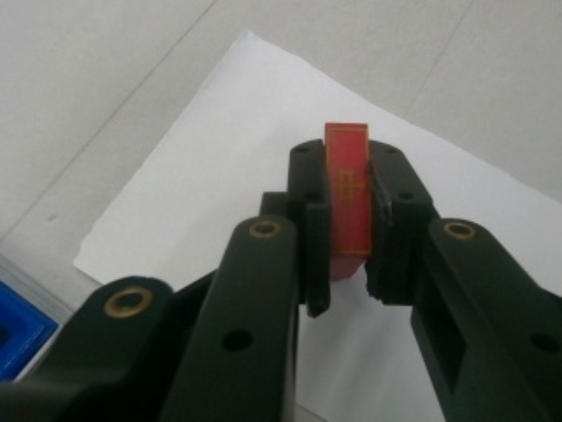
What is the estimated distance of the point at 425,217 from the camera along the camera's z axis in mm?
83

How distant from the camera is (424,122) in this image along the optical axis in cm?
13.8

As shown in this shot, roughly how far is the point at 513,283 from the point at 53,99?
0.518 feet

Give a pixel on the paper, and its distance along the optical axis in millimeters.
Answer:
(208, 185), 133 millimeters

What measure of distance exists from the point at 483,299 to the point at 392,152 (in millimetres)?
60

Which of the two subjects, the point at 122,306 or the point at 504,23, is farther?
the point at 504,23

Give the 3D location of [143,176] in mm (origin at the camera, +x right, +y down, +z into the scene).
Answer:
(-47, -12, 134)

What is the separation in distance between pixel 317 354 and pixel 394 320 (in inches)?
1.03

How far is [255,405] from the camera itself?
0.149ft

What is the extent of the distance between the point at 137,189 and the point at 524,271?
11.6 centimetres

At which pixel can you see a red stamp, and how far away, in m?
[348, 189], 0.105 m

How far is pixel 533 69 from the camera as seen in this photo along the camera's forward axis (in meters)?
0.144

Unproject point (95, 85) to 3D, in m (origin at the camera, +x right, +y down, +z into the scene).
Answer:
(-0.068, -0.047, 0.147)

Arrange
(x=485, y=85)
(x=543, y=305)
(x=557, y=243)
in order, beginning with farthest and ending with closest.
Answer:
(x=485, y=85), (x=557, y=243), (x=543, y=305)

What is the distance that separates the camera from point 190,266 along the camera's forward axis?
12.5 cm

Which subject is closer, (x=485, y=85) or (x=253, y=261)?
(x=253, y=261)

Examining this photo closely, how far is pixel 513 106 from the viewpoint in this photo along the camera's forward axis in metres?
0.139

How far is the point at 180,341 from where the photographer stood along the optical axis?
0.228ft

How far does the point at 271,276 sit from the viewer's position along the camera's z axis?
6.7 cm
